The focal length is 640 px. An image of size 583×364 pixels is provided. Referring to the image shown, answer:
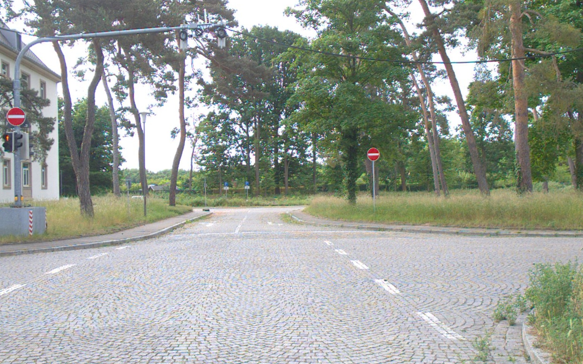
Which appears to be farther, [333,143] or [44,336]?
[333,143]

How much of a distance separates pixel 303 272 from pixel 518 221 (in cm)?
1480

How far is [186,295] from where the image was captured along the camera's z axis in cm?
949

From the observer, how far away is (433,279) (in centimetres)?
1090

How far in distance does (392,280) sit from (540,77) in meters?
17.3

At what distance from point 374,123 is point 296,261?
22.2 meters

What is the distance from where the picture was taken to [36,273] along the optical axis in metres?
12.6

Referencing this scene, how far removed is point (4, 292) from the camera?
1017cm

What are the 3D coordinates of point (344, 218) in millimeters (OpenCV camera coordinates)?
(2630, 1726, 32359)

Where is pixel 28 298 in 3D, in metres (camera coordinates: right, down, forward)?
(-3.92, 1.66, 9.49)

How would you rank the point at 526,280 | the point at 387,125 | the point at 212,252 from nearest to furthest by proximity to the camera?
1. the point at 526,280
2. the point at 212,252
3. the point at 387,125

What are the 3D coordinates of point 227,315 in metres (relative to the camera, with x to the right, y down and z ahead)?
(-0.79, 1.57, 7.92)

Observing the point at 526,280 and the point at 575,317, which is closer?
the point at 575,317

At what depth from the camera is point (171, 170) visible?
51003 mm

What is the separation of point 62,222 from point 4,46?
1017 inches

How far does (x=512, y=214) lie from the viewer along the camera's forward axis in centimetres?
2476

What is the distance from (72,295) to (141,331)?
3.19 meters

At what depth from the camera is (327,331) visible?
698cm

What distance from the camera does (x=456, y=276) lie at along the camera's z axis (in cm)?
1125

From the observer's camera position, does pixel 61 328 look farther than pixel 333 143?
No

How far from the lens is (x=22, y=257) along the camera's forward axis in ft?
55.9

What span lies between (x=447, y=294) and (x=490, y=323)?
6.25 feet

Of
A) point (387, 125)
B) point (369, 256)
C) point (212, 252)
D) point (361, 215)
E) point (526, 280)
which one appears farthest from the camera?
point (387, 125)
